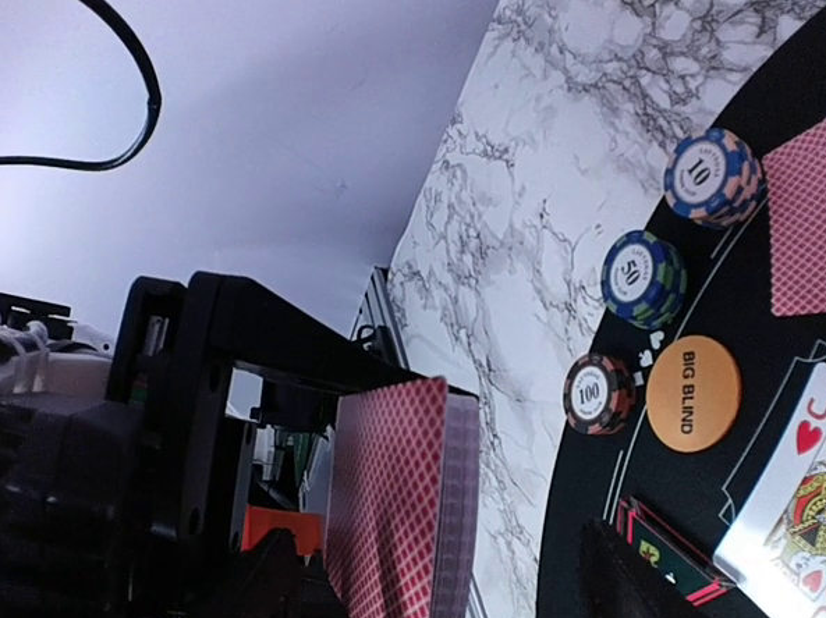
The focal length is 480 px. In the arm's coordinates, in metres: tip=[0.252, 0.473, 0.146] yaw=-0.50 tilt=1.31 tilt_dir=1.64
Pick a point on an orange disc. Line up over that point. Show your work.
Orange disc: at (694, 384)
Going straight down, the gripper lands at: (439, 552)
Error right in the image ≈ -0.011 m, ignoring height (the point only appears right of the landing spot because of the viewpoint)
Error up in the image ≈ 0.057 m
Image right, in the arm's axes = (cos(yaw), sin(yaw)) = (cos(-0.50), sin(-0.50)) = (0.878, -0.479)
Image up, in the arm's axes = (-sin(yaw), cos(yaw)) = (0.479, 0.878)
Move = error right · image right + error up · image up = -0.011 · (0.878, -0.479) + 0.057 · (0.479, 0.878) = (0.018, 0.055) m
Goal = tip + move = (0.252, 0.473) + (0.018, 0.055) = (0.270, 0.528) m
Distance to move = √(0.018² + 0.055²) = 0.058 m
Lined up before the move (within 0.02 m)? 0.058 ≥ 0.02, so no
